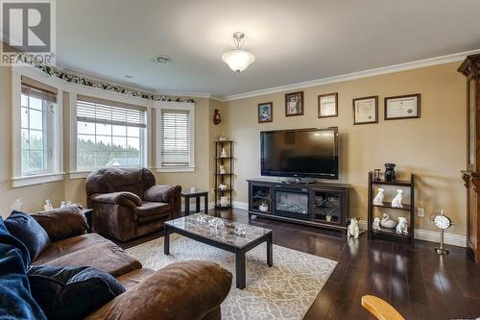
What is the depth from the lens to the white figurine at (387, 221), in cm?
332.2
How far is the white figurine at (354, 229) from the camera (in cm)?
341.2
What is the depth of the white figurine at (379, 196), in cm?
332.8
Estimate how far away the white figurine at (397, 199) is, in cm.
316.6
